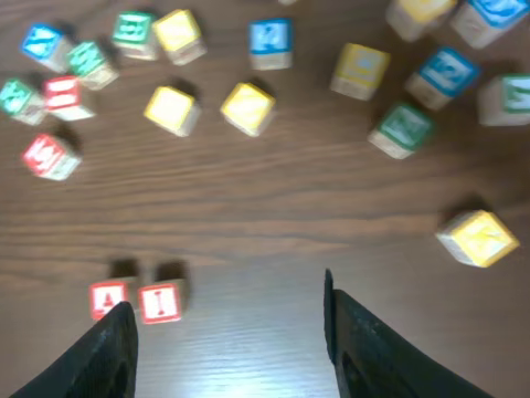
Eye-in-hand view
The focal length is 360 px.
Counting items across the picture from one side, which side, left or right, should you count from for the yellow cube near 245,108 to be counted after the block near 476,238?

right

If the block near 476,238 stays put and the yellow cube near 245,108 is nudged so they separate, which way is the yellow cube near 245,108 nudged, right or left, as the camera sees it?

left

